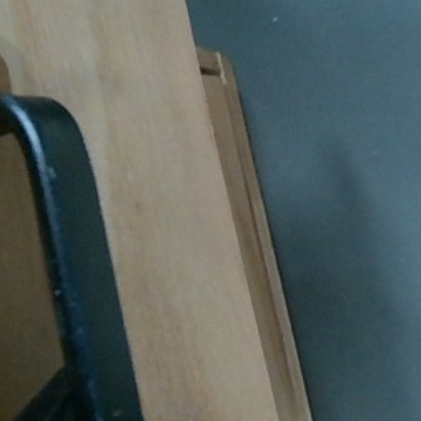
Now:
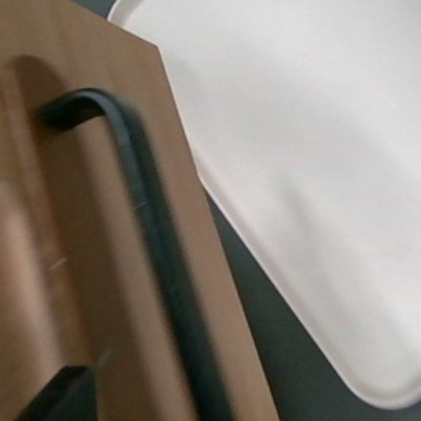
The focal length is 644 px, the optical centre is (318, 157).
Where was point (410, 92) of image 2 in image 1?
out of view
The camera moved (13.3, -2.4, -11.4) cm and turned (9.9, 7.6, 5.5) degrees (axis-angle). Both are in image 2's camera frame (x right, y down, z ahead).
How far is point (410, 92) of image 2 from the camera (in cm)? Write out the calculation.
In image 1: out of view, so can't triangulate
Depth ≈ 44.0 cm
